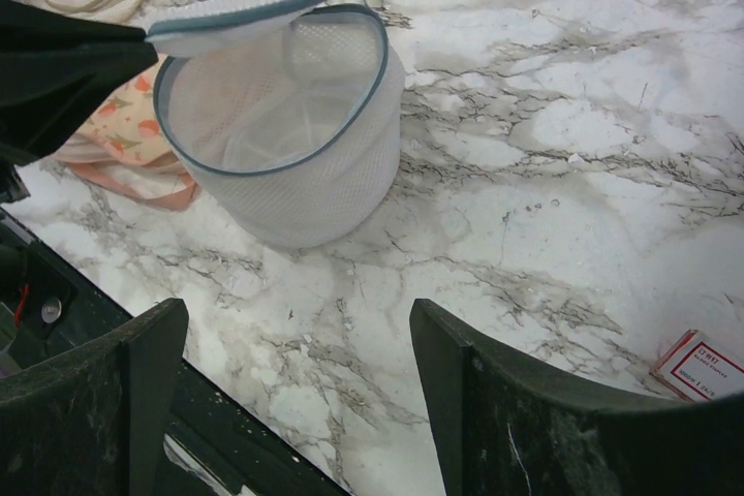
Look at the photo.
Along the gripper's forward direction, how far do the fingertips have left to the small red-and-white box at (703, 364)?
about 3.6 cm
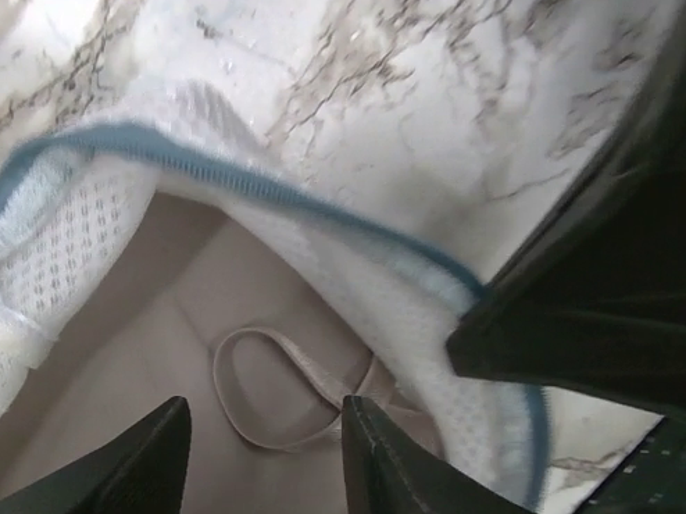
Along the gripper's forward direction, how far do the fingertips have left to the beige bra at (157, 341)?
about 6.0 cm
